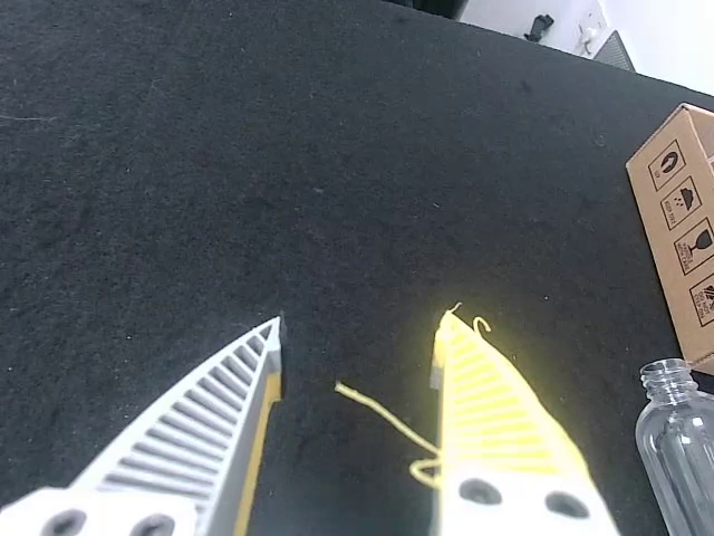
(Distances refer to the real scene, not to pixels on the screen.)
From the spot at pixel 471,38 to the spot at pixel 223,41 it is 187 mm.
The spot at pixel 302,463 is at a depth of 188 mm.
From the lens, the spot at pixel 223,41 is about 318 mm away.
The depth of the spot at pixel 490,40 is 390 mm.
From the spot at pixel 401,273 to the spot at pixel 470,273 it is 36 mm.
